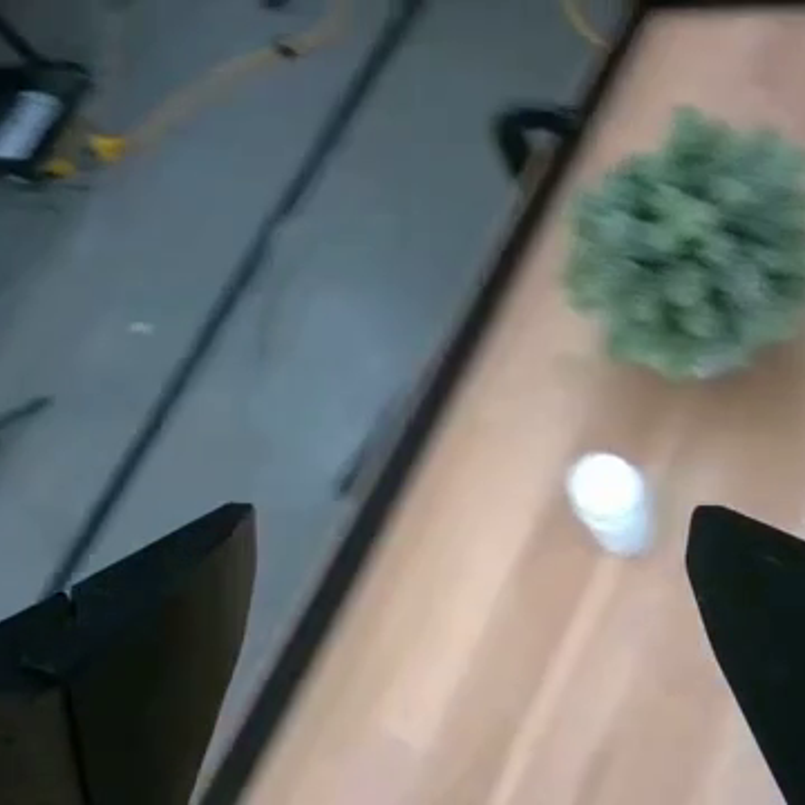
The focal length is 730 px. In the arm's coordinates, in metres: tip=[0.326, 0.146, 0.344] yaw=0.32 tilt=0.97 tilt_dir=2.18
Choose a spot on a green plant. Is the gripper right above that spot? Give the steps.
Green plant: pixel (701, 260)
Where the gripper would land: (657, 773)
Offset right in the picture ≈ 0.076 m
Offset up in the picture ≈ 0.226 m
Picture right, in the arm's axes = (cos(yaw), sin(yaw)) = (cos(0.32), sin(0.32)) = (0.949, 0.315)
Picture up, in the arm's axes = (-sin(yaw), cos(yaw)) = (-0.315, 0.949)
Move = offset right * picture right + offset up * picture up = 0.076 * (0.949, 0.315) + 0.226 * (-0.315, 0.949) = (0.001, 0.238) m
Goal = tip + move = (0.326, 0.146) + (0.001, 0.238) = (0.327, 0.384) m
Distance to move = sqrt(0.001^2 + 0.238^2) = 0.238 m
Lined up (within 0.02 m)? 0.238 >= 0.02, so no
